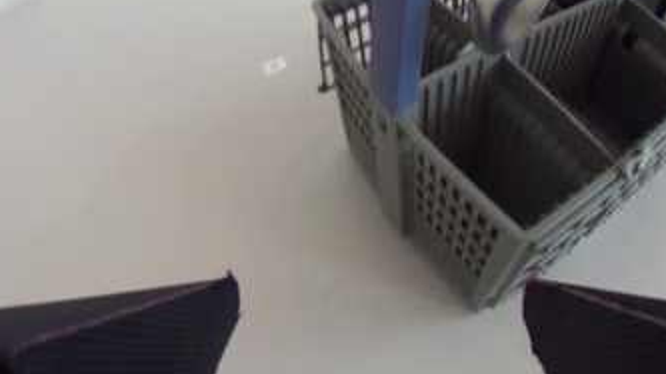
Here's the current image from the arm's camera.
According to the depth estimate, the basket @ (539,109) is 7.0 in from the camera.
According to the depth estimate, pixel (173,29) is 15.9 in from the camera.
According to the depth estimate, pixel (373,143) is 9.1 in from the camera.
